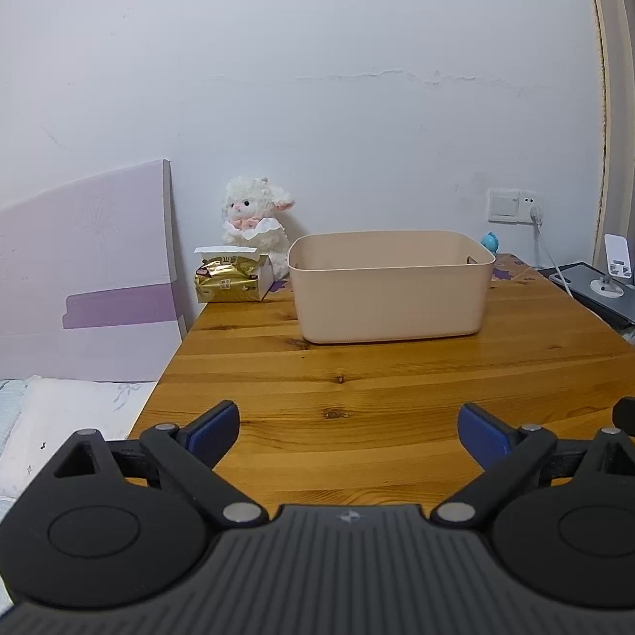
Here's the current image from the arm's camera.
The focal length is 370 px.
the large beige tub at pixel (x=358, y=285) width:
27.4 centimetres
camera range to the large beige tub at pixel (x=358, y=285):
47.2 centimetres
